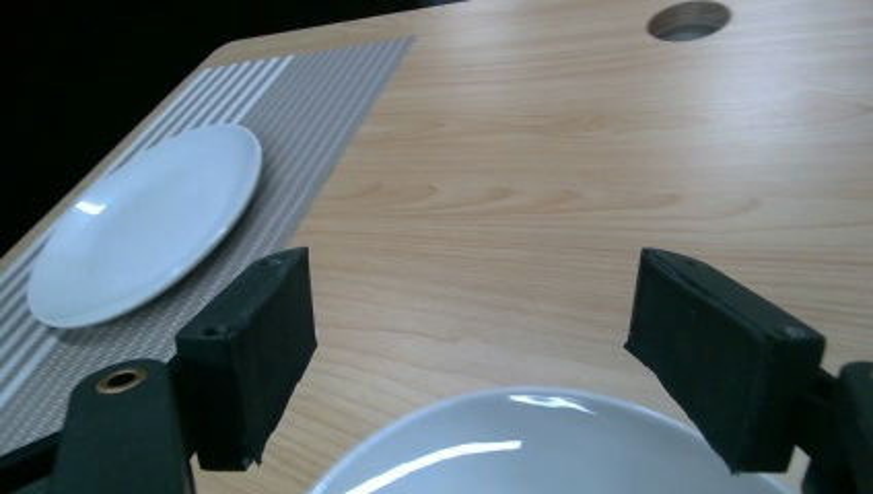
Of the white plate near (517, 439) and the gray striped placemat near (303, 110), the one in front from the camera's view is the white plate.
